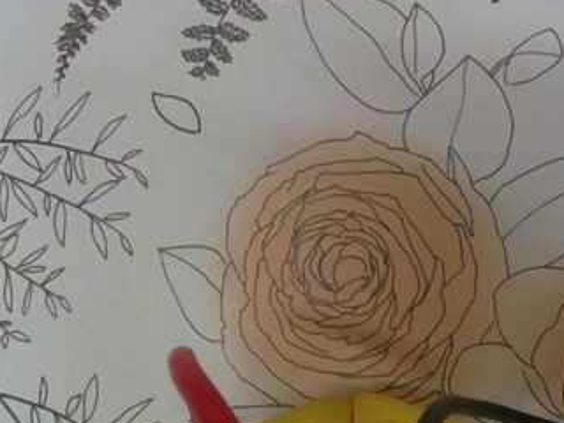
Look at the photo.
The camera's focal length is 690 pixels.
From where this photo was taken, how far away is point (214, 360)?
(A) 0.101 meters
(B) 0.385 meters
(C) 0.198 meters
(D) 0.052 meters
Answer:
A
how far away is point (552, 201) from the camera in this shot
(A) 0.045 meters
(B) 0.195 meters
(C) 0.406 meters
(D) 0.093 meters
Answer:
D
In this picture, how far from the camera is point (318, 302)?
(A) 0.058 meters
(B) 0.099 meters
Answer:
B
What is the Euclidean distance between point (552, 201) and point (312, 41)?
(A) 0.042 meters
(B) 0.019 meters
Answer:
A
Estimate how far point (192, 122) lies from point (214, 360) in the physical scene.
(A) 0.009 meters
(B) 0.004 meters
(C) 0.035 meters
(D) 0.017 meters
Answer:
C
Quick check: how far is point (318, 302) from point (376, 274)?
Answer:
0.009 meters.
Less than 0.2 meters between the lens and point (192, 122)?
(A) Yes
(B) No
Answer:
A
